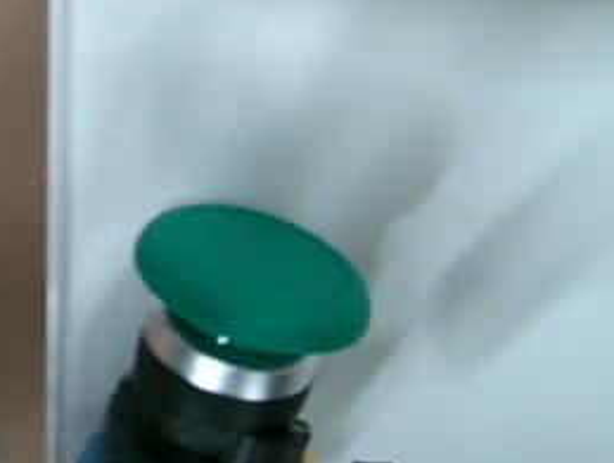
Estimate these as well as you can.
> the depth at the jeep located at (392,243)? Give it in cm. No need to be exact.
I can't tell, because I don't see any jeep.
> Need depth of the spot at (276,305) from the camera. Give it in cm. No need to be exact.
around 15 cm
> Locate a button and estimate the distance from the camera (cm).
(250,278), 15 cm
